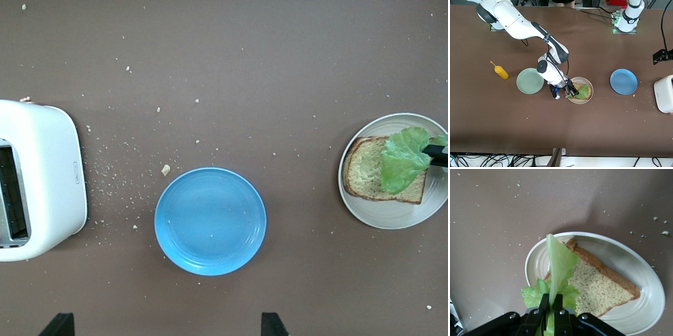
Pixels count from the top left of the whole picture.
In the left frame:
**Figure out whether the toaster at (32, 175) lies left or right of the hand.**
Left.

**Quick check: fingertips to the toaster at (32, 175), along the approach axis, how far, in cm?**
26.3 cm.

